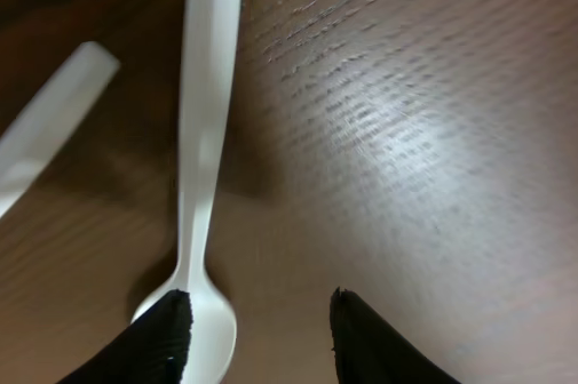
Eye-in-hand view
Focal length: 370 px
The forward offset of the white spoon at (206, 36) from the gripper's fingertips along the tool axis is 1.9 cm.
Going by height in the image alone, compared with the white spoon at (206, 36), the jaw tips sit lower.
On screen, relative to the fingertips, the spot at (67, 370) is lower.
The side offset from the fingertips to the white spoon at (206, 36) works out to 1.0 cm left.
